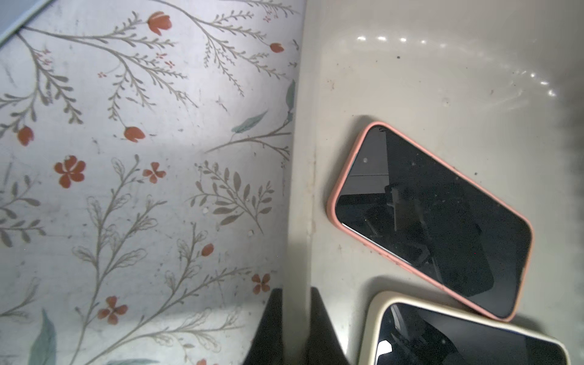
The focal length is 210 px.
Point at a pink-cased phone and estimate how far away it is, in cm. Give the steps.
Position in the image: (331, 203)
Edge pixels: (344, 164), (524, 277)
Apparent span = sqrt((524 - 344)^2 + (277 - 164)^2) = 213 px
Actual span ≈ 13.6 cm
Depth = focal length * actual span / apparent span = 210 * 13.6 / 213 = 13.4 cm
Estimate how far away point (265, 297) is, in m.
0.13
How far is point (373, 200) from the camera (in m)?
0.13
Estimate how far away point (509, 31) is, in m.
0.15
